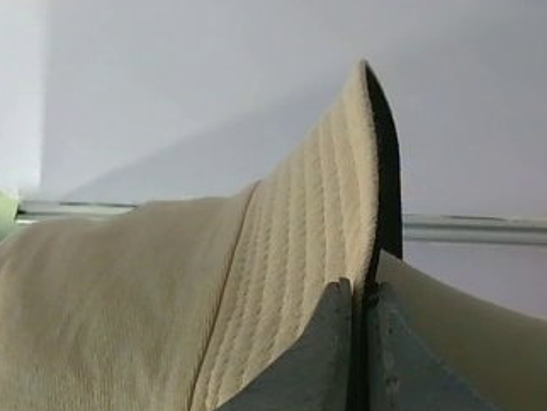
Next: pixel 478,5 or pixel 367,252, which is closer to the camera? pixel 367,252
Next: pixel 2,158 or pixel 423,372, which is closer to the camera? pixel 423,372
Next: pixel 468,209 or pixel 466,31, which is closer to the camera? pixel 466,31
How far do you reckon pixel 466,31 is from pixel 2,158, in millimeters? 657 millimetres
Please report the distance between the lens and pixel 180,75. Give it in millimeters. 628 millimetres
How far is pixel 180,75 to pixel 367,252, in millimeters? 508 millimetres
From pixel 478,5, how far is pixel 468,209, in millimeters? 459 millimetres
